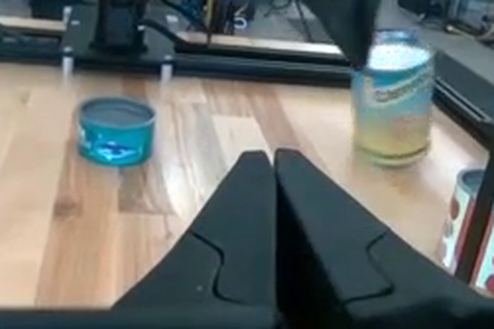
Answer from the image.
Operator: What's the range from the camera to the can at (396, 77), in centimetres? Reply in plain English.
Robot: The z-distance from the camera to the can at (396, 77) is 55.0 cm.
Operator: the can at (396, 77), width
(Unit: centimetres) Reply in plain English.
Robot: The estimated width of the can at (396, 77) is 6.7 cm.
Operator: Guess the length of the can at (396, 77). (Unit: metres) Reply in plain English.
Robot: The overall length of the can at (396, 77) works out to 0.118 m.
